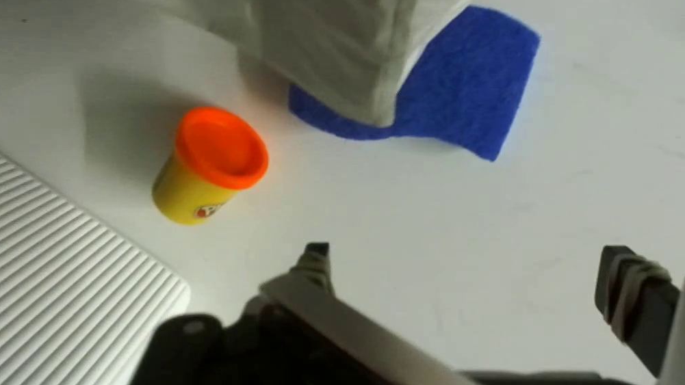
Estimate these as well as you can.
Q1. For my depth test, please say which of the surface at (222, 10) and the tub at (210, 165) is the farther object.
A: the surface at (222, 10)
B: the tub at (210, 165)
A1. B

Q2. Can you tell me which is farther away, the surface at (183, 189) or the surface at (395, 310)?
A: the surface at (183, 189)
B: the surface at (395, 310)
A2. B

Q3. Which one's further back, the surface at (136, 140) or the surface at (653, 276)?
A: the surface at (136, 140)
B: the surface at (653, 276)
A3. A

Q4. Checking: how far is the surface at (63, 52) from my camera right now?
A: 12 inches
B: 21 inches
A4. A

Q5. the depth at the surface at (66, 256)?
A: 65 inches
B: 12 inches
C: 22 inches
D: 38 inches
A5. B

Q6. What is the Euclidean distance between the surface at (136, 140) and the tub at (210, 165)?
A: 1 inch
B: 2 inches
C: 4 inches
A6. C

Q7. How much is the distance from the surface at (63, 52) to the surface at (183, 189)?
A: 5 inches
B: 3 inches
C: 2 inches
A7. A

